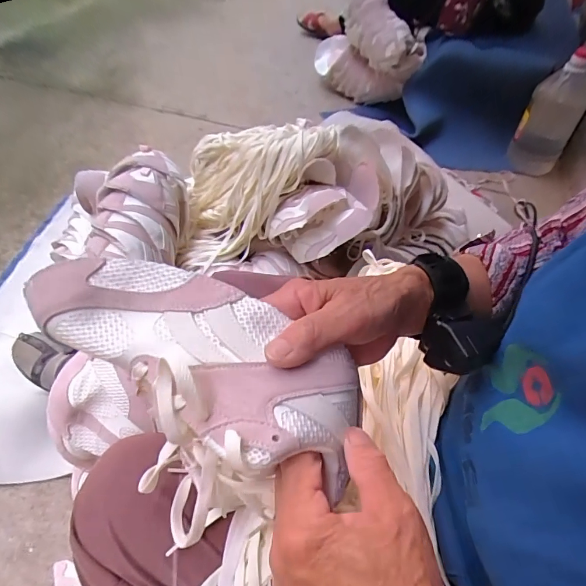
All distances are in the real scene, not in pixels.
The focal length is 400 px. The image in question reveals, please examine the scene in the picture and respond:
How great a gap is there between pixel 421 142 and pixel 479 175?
24.5 centimetres

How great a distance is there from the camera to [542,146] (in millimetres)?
1327

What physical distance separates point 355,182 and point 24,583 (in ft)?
2.872

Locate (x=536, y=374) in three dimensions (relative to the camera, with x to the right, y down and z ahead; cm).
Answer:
(15.7, 5.3, 25.0)

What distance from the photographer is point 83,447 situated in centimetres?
39.8

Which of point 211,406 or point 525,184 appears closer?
point 211,406

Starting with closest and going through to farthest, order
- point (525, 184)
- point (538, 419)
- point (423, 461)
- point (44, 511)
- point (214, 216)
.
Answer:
point (538, 419)
point (423, 461)
point (44, 511)
point (214, 216)
point (525, 184)

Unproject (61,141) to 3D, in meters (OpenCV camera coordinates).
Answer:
(-0.781, -0.509, 1.389)

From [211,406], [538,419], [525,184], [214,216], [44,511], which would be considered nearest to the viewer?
[211,406]

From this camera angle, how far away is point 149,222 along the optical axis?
2.447 feet

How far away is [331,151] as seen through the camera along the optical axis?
0.778 meters

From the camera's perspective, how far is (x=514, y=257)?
32.1 cm

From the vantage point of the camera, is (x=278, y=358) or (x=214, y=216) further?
(x=214, y=216)

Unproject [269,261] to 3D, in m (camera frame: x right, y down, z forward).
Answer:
(-0.049, -0.066, 0.857)

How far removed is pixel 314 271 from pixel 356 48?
1064 millimetres

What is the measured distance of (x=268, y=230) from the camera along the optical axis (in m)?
0.806

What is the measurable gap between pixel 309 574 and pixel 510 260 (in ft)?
0.887

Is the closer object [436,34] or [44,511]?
[44,511]

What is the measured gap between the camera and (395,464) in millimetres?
318

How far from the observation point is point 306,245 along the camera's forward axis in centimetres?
76.5

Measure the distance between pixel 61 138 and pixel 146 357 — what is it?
56.95 inches

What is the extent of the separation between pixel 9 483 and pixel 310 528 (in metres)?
0.727

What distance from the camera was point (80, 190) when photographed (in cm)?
83.9
